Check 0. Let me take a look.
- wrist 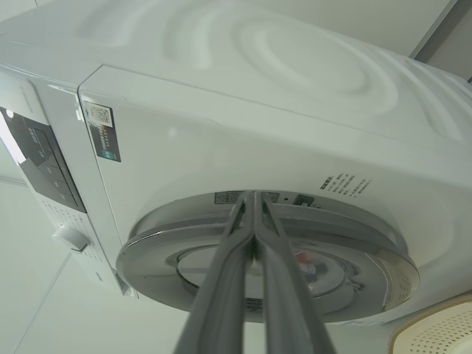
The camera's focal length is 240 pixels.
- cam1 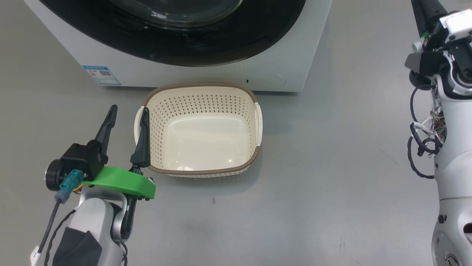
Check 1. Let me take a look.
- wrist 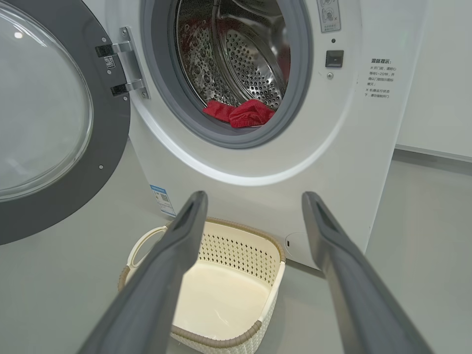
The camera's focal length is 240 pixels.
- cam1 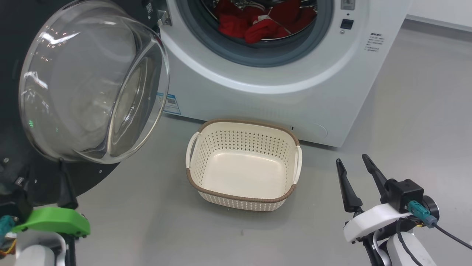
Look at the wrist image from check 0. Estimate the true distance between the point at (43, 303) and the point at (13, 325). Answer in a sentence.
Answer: The point at (43, 303) and the point at (13, 325) sit about 8.5 cm from each other.
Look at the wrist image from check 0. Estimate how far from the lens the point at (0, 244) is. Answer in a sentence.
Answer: The distance between the lens and the point at (0, 244) is 77.1 cm.
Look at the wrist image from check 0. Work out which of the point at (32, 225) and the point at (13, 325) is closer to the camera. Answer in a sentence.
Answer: Of the point at (32, 225) and the point at (13, 325), nearest the camera position is the point at (13, 325).
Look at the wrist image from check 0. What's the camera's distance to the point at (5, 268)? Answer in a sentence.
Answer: From the lens, the point at (5, 268) is about 74.0 cm away.
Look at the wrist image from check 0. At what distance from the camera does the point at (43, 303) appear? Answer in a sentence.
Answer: Measured from the camera, the point at (43, 303) is 70.7 cm away.
